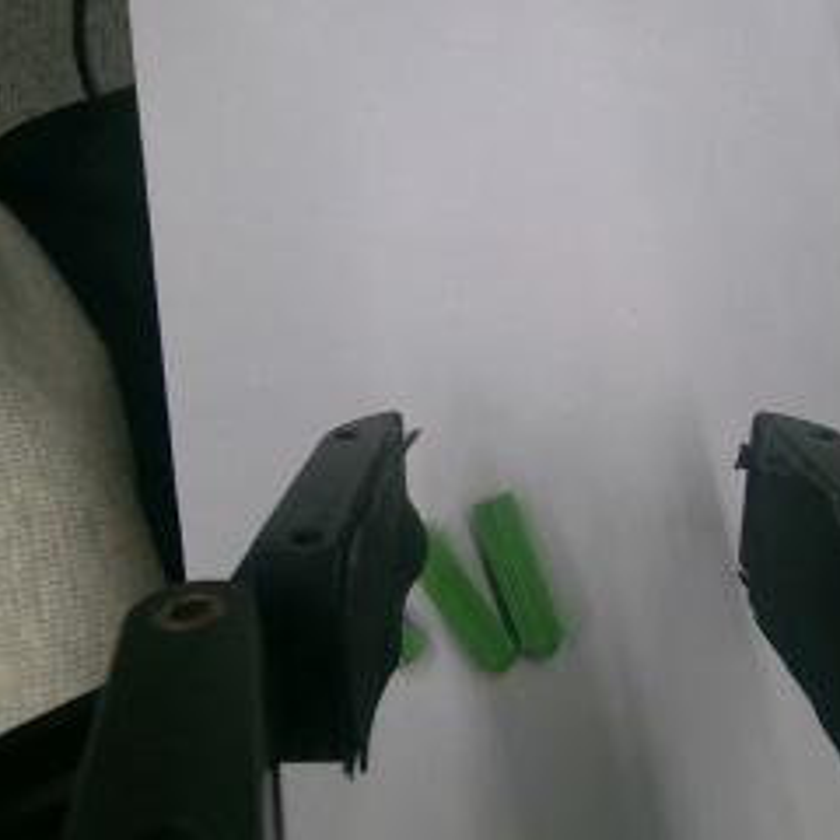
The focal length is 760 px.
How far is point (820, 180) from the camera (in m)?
0.124
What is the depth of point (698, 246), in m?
0.125
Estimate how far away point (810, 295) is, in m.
0.121
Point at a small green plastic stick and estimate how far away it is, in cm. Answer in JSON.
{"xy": [512, 565], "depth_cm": 11.9}
